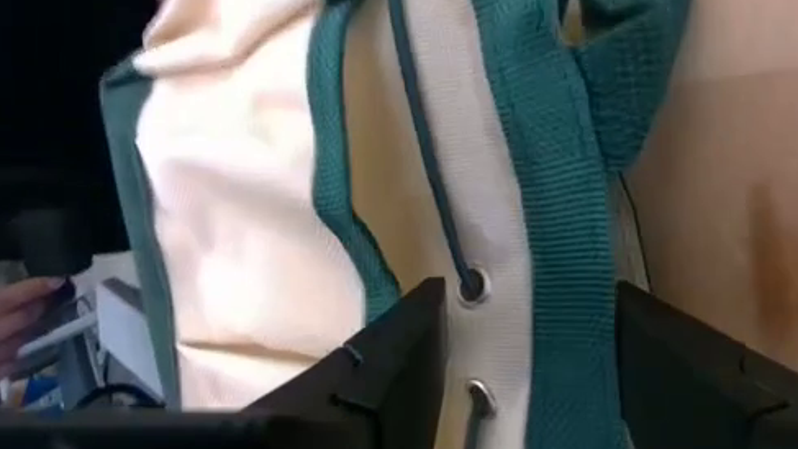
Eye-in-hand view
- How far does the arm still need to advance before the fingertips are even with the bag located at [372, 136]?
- 14mm
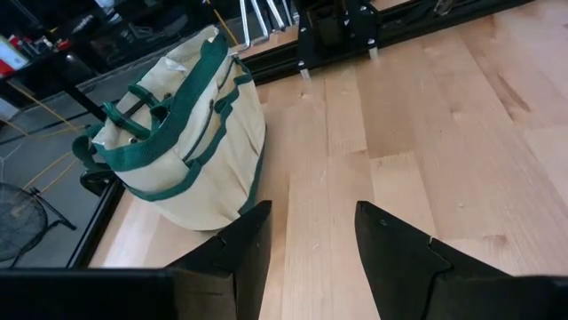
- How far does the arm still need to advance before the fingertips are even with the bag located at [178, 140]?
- 138mm
